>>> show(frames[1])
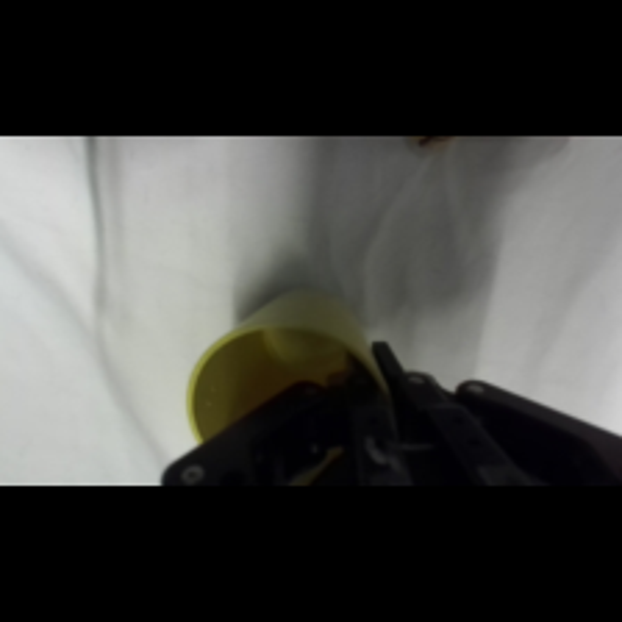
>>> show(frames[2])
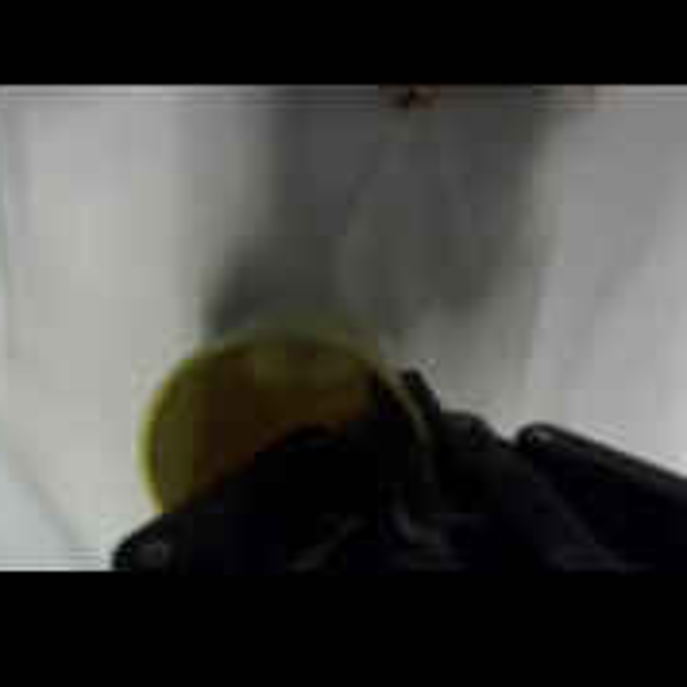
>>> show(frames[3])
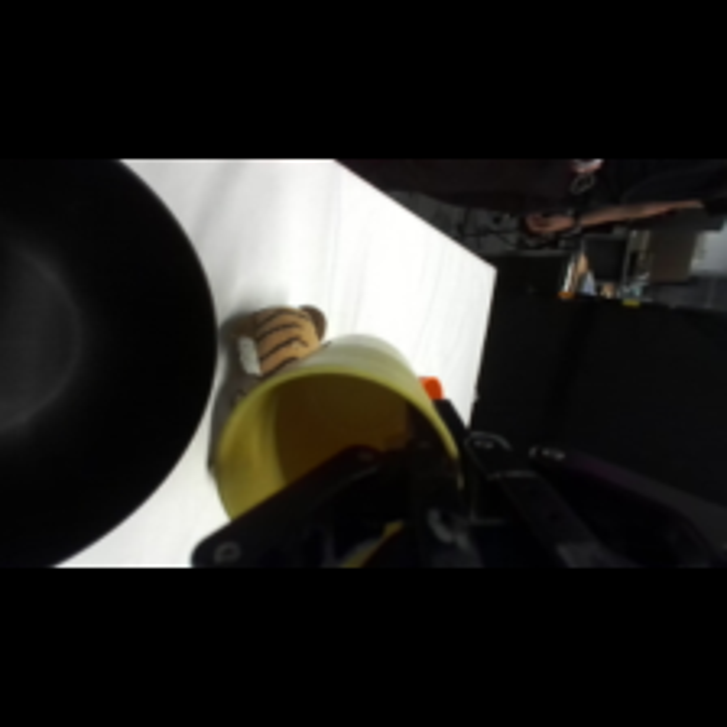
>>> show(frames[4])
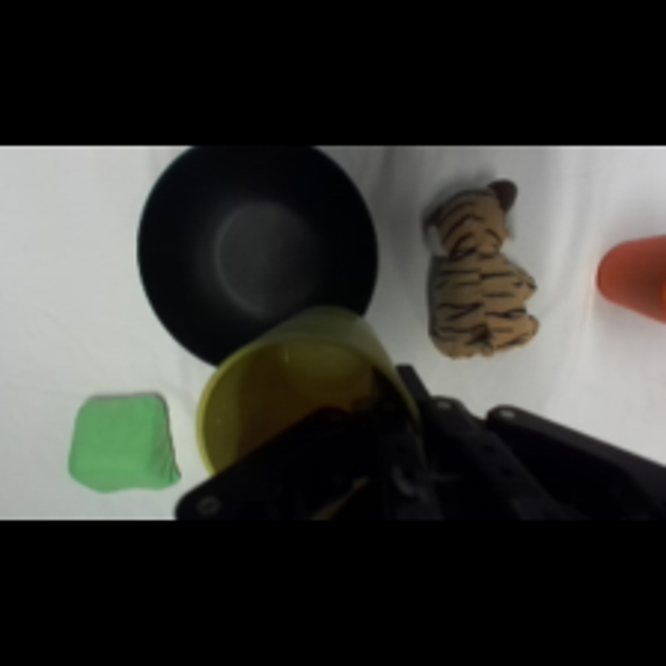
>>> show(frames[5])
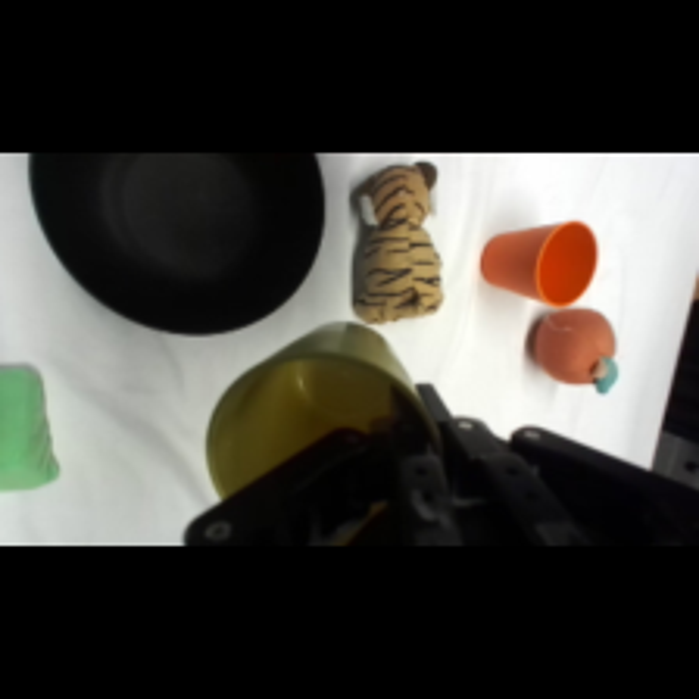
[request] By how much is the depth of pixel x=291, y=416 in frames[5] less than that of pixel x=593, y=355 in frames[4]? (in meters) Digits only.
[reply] 0.17
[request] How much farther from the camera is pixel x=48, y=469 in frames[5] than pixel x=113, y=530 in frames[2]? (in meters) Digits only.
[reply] 0.06
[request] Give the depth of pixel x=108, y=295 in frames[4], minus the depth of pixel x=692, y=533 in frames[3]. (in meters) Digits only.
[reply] 0.25
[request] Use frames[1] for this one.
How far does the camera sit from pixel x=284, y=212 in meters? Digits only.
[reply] 0.19
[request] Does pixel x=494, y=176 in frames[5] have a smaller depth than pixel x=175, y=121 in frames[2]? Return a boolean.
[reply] False
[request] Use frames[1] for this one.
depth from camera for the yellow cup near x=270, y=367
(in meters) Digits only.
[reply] 0.19
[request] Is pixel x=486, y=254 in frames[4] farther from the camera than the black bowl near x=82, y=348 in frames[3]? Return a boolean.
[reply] True
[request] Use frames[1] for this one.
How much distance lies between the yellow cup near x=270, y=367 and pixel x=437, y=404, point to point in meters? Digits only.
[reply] 0.11
